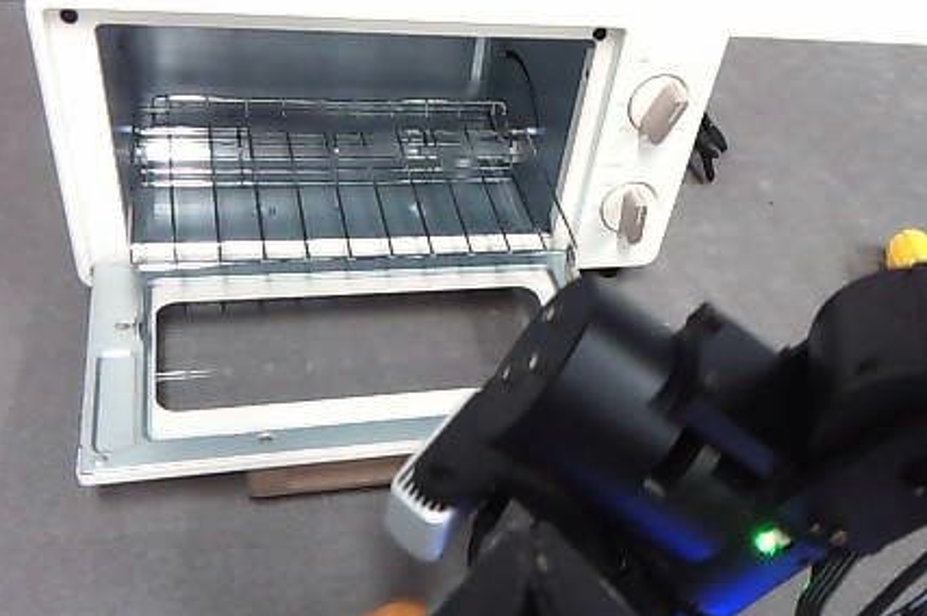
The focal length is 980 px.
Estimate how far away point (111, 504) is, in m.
0.504
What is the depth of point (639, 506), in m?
0.304
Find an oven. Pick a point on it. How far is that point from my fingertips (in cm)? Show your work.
Where the fingertips would meet: pixel (536, 595), depth ≈ 12.3 cm
Oven: pixel (259, 168), depth ≈ 65.8 cm
Ahead = object depth - fingertip depth = 65.8 - 12.3 = 53.5 cm
Right of the fingertips ≈ -18.0 cm
Down from the fingertips ≈ -15.7 cm
Straight-line distance = sqrt(ahead^2 + right^2 + down^2) = sqrt(53.5^2 + (-18.0)^2 + (-15.7)^2) = 58.6 cm
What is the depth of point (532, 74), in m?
0.661
